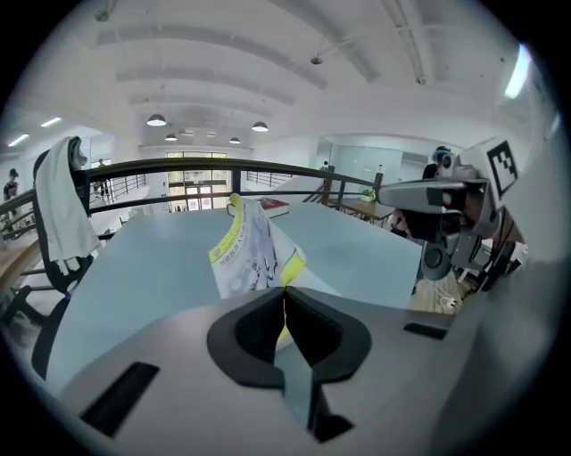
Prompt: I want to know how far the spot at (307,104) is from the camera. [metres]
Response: Its depth is about 3.533m.

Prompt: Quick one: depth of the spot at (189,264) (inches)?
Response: 11.3in or so.

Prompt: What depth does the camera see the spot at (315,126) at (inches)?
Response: It's 143.7in away.

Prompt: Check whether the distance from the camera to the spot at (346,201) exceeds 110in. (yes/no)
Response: No.

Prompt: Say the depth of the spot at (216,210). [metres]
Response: Looks like 0.642m.

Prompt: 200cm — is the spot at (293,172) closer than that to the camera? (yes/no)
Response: Yes.

